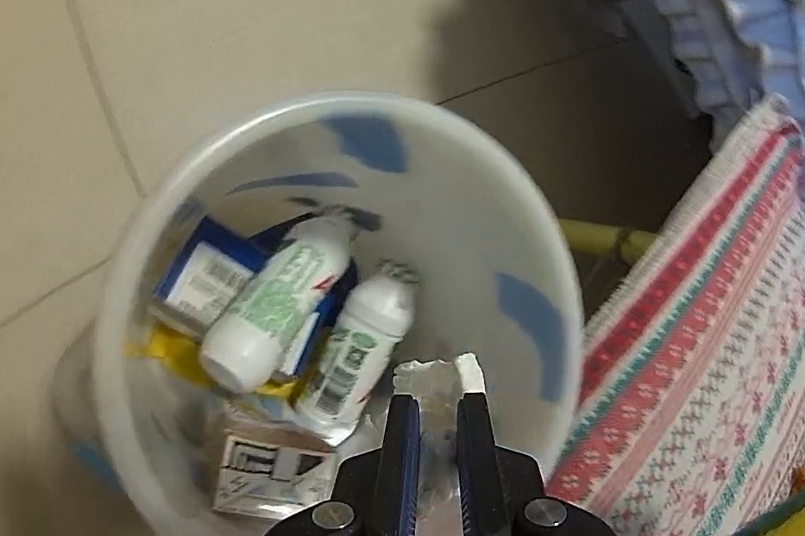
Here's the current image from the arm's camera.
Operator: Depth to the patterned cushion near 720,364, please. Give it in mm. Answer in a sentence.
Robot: From where the picture was taken, the patterned cushion near 720,364 is about 273 millimetres away.
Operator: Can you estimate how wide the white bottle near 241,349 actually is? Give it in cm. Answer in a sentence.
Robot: For the white bottle near 241,349, the width is 3 centimetres.
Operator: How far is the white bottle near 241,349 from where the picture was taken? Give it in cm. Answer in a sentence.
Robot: The range from the camera to the white bottle near 241,349 is 24 centimetres.
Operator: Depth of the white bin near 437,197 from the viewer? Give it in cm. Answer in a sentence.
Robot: Relative to the camera, the white bin near 437,197 sits at a depth of 24 centimetres.
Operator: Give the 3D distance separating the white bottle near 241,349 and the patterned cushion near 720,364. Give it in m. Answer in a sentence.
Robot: The 3D distance between the white bottle near 241,349 and the patterned cushion near 720,364 comes to 0.25 metres.
